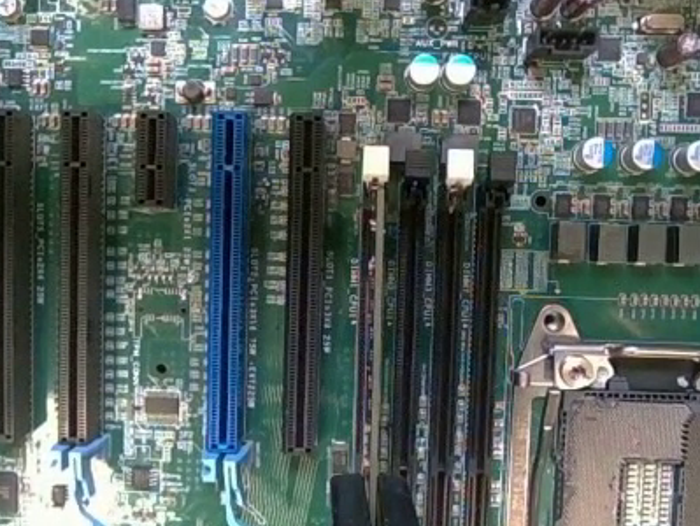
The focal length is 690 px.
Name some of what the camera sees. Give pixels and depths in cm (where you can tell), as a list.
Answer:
- processor socket (650,490): 18.8 cm
- green motherboard (179,388): 19.0 cm
- white latch (374,162): 17.0 cm
- ram (374,353)

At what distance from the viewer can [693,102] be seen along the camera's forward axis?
187mm

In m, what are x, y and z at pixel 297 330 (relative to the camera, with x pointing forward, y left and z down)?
(0.182, 0.014, 0.018)

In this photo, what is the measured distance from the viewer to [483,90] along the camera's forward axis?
18.8 cm

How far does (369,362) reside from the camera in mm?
186

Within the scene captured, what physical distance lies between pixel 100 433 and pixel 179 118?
0.091m

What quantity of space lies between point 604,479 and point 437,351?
0.057 meters

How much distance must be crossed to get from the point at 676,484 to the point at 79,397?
16.3cm

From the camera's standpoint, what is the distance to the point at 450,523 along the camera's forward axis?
187 mm

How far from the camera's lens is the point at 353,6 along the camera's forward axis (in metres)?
0.188

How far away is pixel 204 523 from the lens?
0.190 m

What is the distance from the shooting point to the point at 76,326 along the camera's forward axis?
184mm

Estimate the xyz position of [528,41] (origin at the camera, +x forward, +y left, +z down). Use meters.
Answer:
(0.184, -0.046, -0.058)

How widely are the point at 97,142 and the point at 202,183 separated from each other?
30mm

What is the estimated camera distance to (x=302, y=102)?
18.9cm
